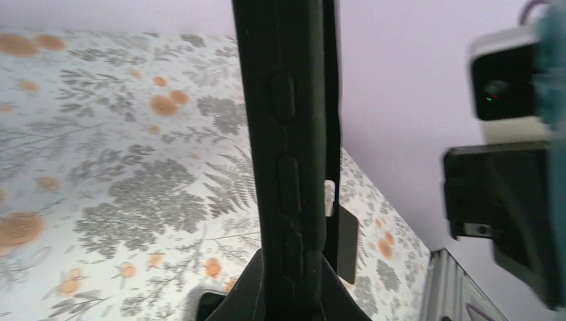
| farthest of the spot at (163, 261) and the spot at (514, 148) | the spot at (163, 261) |
| more distant: the spot at (118, 150) or the spot at (352, 168) | the spot at (352, 168) |
| the spot at (193, 198)–the spot at (523, 43) distance | 354 millimetres |
| farther item, the spot at (193, 198) vs the spot at (411, 91) | the spot at (411, 91) |
| the spot at (523, 43) depth from viewpoint | 138 millimetres |
| distance between the spot at (352, 168) and the spot at (514, 148) | 534 millimetres |
